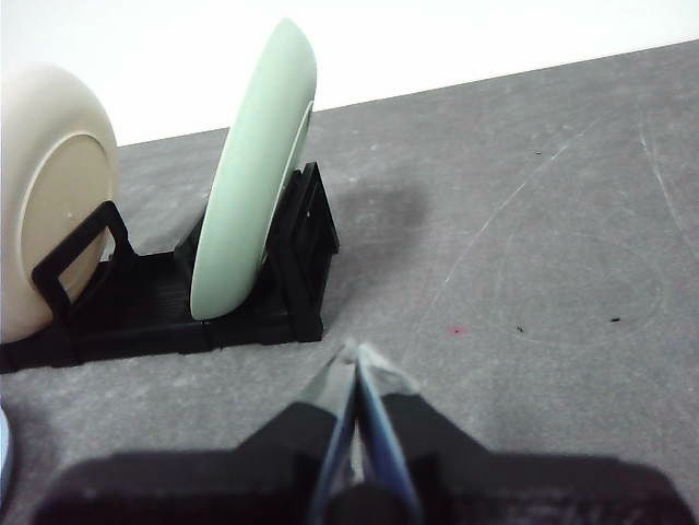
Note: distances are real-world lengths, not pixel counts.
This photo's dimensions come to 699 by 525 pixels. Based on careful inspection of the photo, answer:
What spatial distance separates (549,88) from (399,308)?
0.443 metres

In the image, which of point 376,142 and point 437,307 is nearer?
point 437,307

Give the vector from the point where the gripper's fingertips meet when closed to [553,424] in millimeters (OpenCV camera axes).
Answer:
(95, 54, 107)

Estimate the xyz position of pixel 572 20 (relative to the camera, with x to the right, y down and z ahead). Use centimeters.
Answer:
(29.0, -32.5, 66.8)

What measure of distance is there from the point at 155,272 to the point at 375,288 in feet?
0.666

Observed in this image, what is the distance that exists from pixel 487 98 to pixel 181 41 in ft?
1.492

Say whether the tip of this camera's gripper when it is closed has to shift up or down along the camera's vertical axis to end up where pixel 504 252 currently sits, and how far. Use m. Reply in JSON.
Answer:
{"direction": "up", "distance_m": 0.032}

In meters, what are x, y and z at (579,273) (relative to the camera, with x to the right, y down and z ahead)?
(0.146, 0.009, 0.326)

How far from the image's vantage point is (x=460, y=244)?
1.260 ft

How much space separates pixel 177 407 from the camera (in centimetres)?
30.3

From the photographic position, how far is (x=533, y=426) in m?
0.243

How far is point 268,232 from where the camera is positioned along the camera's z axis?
0.286 metres

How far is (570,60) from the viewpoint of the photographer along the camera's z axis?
2.285 feet

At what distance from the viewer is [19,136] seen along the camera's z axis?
28.6 cm

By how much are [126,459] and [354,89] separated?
2.455 ft

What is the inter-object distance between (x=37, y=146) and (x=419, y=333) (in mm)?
260

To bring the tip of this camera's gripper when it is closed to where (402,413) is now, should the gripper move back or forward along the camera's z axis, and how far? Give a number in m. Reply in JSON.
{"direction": "back", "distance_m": 0.042}

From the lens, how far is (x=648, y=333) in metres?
0.274

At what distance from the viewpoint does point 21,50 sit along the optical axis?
0.763 meters

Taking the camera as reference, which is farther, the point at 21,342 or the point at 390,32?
the point at 390,32

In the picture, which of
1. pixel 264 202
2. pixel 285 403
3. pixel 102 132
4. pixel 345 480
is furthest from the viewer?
pixel 102 132

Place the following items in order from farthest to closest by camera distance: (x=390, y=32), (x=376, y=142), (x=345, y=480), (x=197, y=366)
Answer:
(x=390, y=32), (x=376, y=142), (x=197, y=366), (x=345, y=480)

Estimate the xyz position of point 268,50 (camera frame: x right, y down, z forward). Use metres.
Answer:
(-0.046, -0.106, 0.250)

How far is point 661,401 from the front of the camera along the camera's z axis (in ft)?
0.781

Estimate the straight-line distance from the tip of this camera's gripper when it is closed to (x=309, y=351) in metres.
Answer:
0.193

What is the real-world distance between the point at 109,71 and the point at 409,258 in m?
0.646
